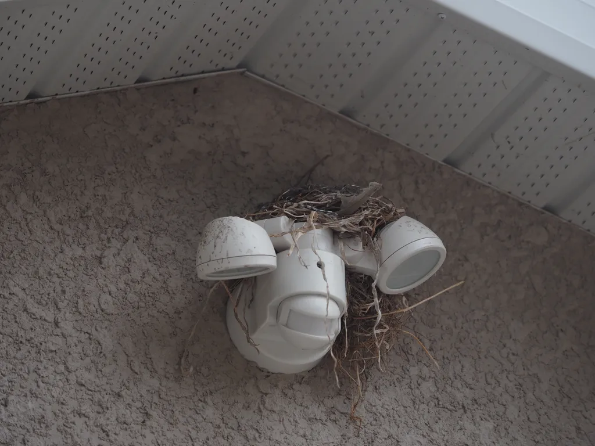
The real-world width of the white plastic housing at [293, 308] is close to 11.5 centimeters.
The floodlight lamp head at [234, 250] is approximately 9.1 centimeters in width.
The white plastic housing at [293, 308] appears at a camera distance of 112.4 centimeters.
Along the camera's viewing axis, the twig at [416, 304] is 124.3 centimeters out.
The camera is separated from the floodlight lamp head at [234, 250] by 109.1 centimeters.
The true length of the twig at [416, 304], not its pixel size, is 15.0 centimeters.
